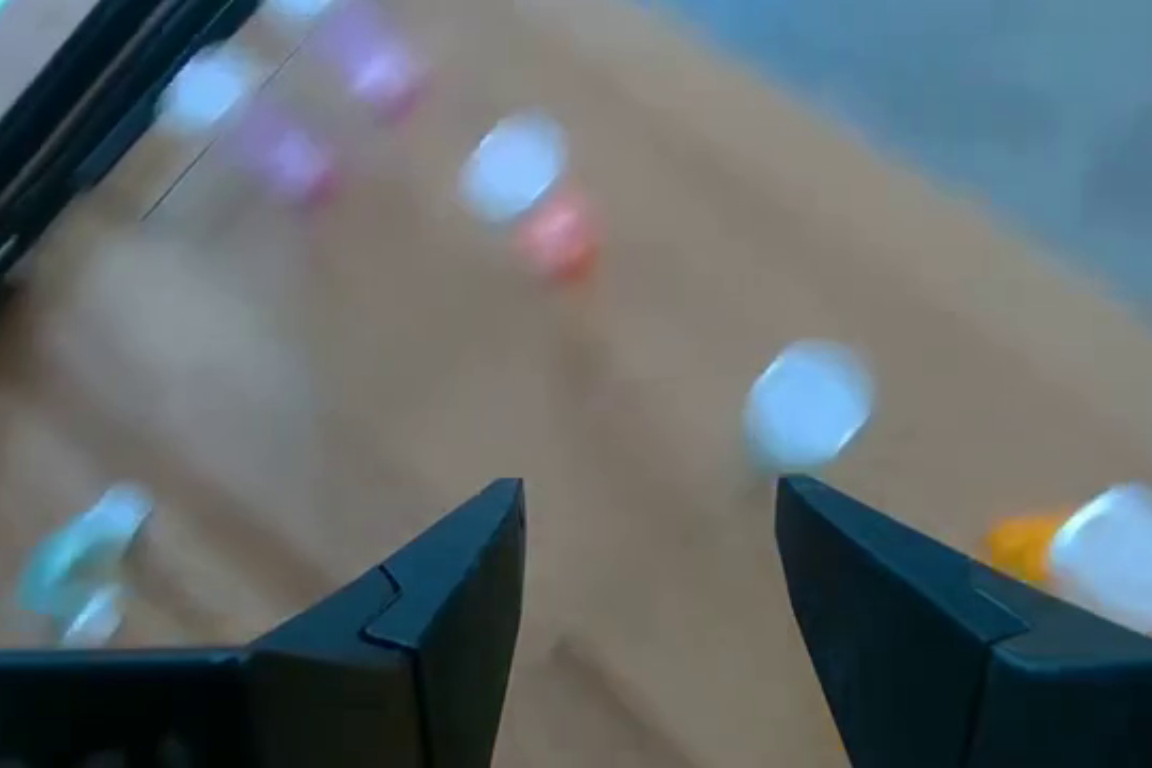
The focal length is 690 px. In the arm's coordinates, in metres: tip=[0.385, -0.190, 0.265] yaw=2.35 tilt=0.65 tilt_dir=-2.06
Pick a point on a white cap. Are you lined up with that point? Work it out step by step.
White cap: pixel (1129, 553)
Where the gripper would land if lowered straight down: (709, 534)
Error right in the picture ≈ 0.094 m
Error up in the picture ≈ -0.007 m
Picture right, in the arm's axes = (cos(yaw), sin(yaw)) = (cos(2.35), sin(2.35)) = (-0.703, 0.711)
Picture up, in the arm's axes = (-sin(yaw), cos(yaw)) = (-0.711, -0.703)
Move = error right × picture right + error up × picture up = 0.094 × (-0.703, 0.711) + (-0.007) × (-0.711, -0.703) = (-0.061, 0.072) m
Goal = tip + move = (0.385, -0.190) + (-0.061, 0.072) = (0.324, -0.118) m
Length of the move = √((-0.061)² + 0.072²) = 0.094 m
Lined up (within 0.02 m)? 0.094 ≥ 0.02, so no
